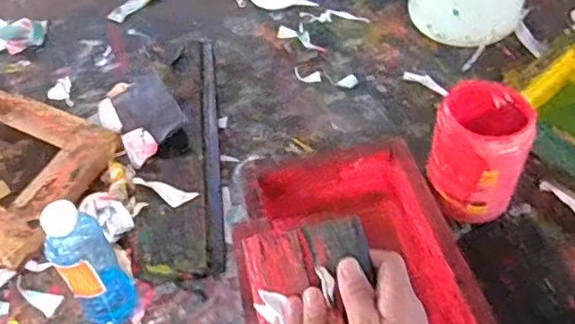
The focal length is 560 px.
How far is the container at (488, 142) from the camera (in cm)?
61.8
